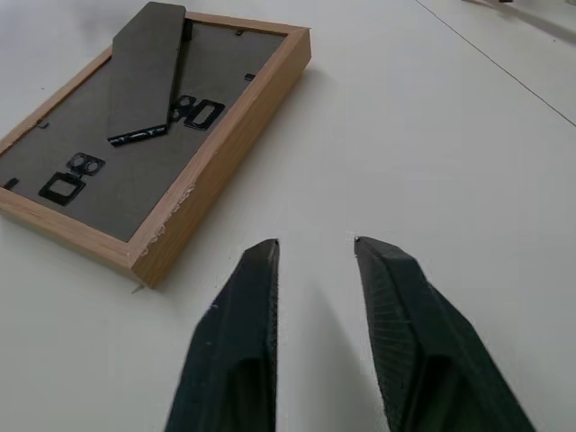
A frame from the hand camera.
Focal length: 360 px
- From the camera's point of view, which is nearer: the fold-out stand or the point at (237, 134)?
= point at (237, 134)
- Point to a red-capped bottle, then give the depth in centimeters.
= Not in the image
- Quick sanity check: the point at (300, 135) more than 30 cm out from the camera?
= No
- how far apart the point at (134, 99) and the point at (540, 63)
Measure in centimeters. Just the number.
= 22.6
